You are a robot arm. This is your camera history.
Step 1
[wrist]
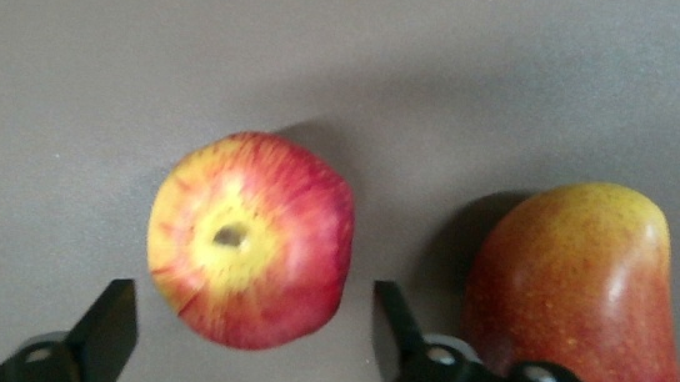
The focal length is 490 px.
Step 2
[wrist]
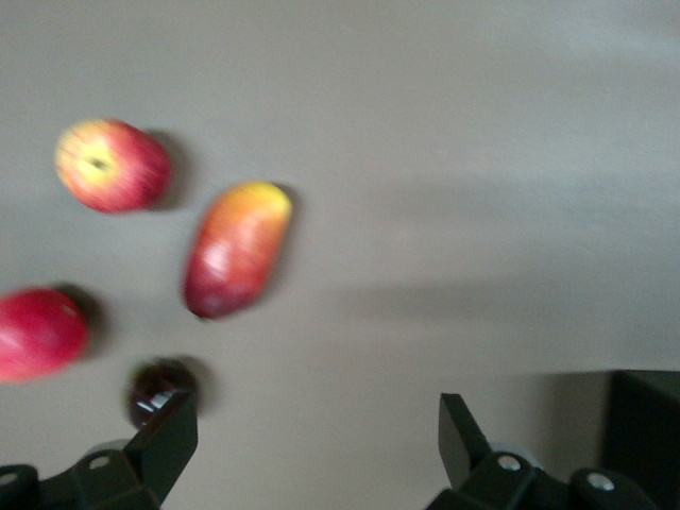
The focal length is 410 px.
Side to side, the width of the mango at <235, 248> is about 65 mm.
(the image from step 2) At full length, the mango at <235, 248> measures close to 114 mm.
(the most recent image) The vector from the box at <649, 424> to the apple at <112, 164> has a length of 464 mm.
